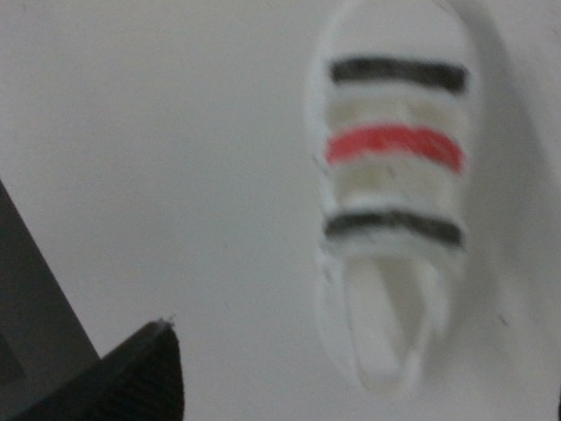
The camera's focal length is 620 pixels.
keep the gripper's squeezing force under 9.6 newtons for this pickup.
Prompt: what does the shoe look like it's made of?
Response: probably plastic or rubber

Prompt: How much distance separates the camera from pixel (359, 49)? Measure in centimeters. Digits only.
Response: 19.8

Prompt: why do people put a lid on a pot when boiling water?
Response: a lid traps the heat so the water boils faster.

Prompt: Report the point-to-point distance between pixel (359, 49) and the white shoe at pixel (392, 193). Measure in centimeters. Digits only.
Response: 4.7

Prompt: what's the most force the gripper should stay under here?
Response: it should stay under 9.6 newtons.

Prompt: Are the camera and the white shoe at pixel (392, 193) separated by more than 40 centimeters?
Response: No

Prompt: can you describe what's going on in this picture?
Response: a single slip-on shoe with stripes across its top is lying on a plain, pale surface. the photo is quite blurry, with a dark ridged gripper finger poking in at the bottom left. there's also a dark area along the left edge.

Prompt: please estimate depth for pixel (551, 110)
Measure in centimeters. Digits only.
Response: 20.3

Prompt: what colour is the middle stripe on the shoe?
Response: red

